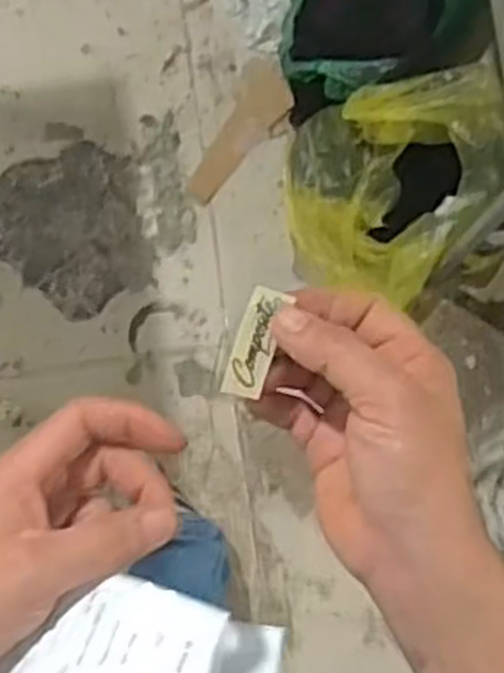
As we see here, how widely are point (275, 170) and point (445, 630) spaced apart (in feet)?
4.003

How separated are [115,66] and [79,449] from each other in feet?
4.201

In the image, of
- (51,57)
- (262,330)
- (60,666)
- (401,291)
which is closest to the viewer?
(60,666)

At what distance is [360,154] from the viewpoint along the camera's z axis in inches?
55.68

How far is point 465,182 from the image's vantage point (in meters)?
1.399

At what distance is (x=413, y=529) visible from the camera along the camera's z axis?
0.362m

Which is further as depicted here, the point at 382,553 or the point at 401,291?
the point at 401,291

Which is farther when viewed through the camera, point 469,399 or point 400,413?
point 469,399

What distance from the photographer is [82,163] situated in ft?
4.971

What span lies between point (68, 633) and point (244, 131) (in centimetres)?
126.3

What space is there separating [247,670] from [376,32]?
44.05 inches

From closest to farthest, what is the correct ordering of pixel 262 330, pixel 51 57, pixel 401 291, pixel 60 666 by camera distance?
pixel 60 666 < pixel 262 330 < pixel 401 291 < pixel 51 57

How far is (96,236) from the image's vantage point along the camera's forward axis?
4.861 ft

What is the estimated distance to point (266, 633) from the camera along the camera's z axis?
0.527 m

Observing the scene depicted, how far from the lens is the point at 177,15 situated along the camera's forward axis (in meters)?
1.583

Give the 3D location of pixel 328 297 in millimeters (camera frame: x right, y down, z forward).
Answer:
(35, -17, 415)

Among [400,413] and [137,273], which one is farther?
[137,273]

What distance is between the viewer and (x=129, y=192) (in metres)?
1.503

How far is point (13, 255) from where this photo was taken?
1466 mm

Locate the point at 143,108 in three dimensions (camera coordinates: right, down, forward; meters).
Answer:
(-0.187, -0.384, 1.541)

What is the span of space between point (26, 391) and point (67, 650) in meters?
1.135

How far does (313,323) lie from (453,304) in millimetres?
1126

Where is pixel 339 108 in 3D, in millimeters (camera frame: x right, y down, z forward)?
(134, -355, 1452)
